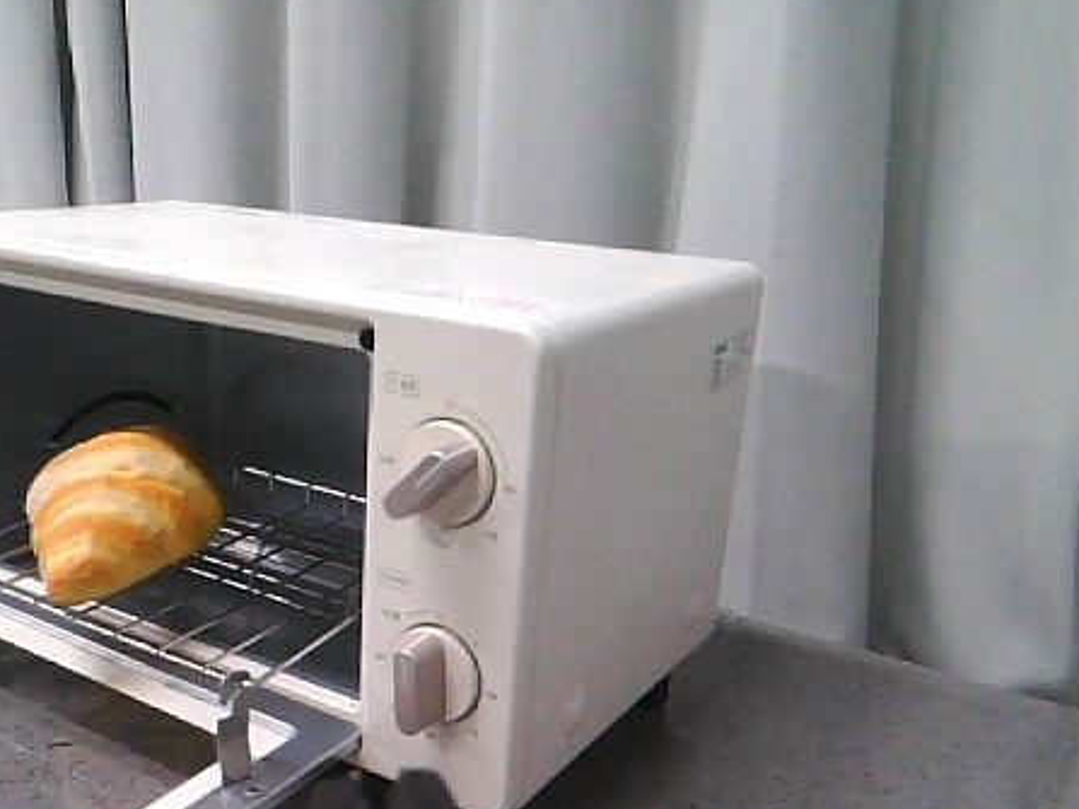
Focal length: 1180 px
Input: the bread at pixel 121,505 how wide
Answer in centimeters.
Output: roughly 7.9 cm
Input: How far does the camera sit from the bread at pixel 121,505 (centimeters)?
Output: roughly 48.2 cm
